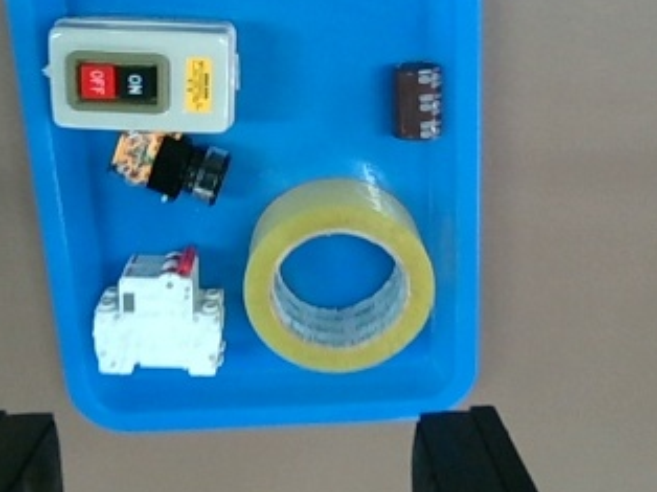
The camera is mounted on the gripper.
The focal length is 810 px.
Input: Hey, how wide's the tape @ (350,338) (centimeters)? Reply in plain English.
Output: The width of the tape @ (350,338) is 11.1 cm.
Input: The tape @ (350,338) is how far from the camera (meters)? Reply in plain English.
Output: The depth of the tape @ (350,338) is 0.500 m.
